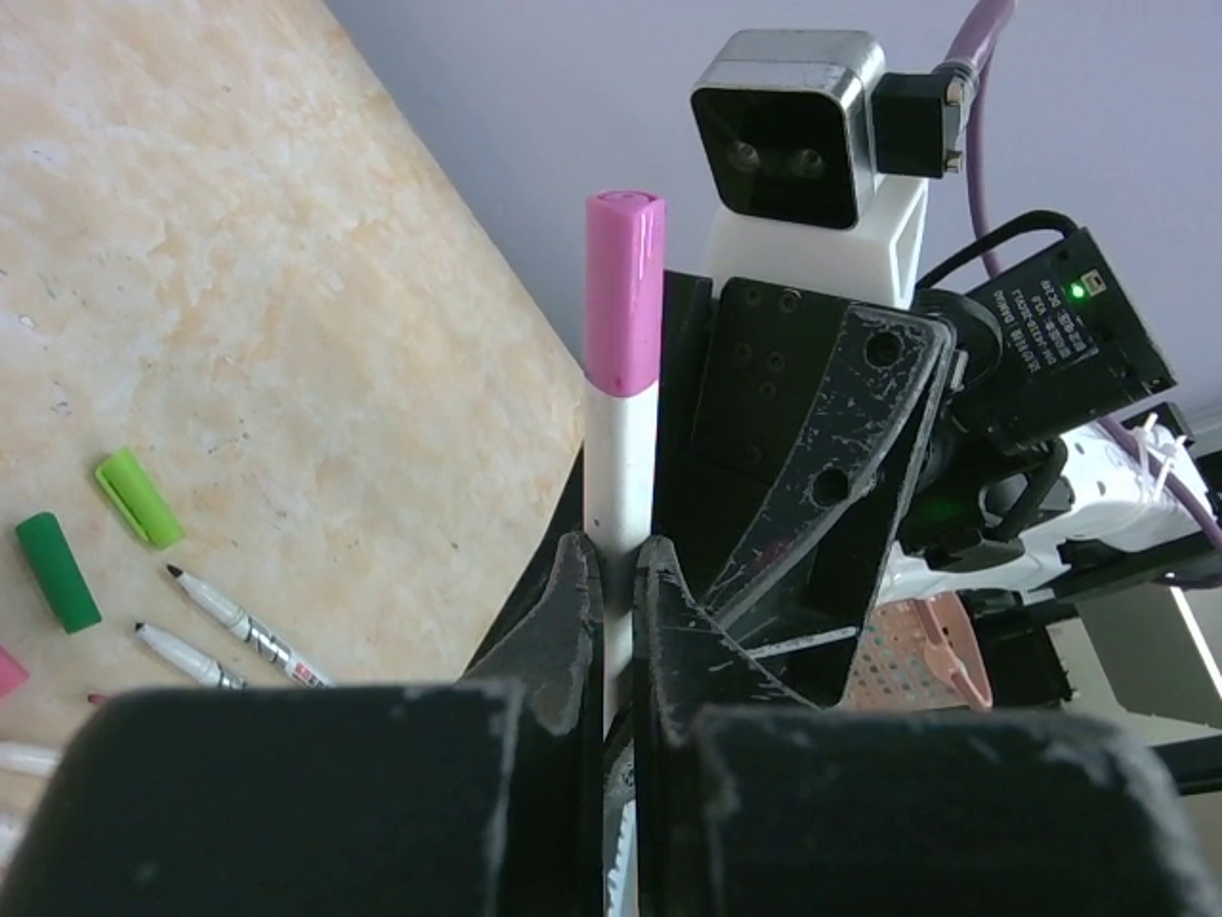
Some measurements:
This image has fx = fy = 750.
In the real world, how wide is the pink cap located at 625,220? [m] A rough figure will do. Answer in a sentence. A gripper closing on the pink cap located at 625,220 needs an opening of about 0.01 m.
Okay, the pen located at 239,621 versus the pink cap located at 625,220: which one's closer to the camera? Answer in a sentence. Of the pen located at 239,621 and the pink cap located at 625,220, nearest the camera position is the pink cap.
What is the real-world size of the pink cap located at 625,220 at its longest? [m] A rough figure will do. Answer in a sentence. The longest visible dimension of the pink cap located at 625,220 is 0.03 m.
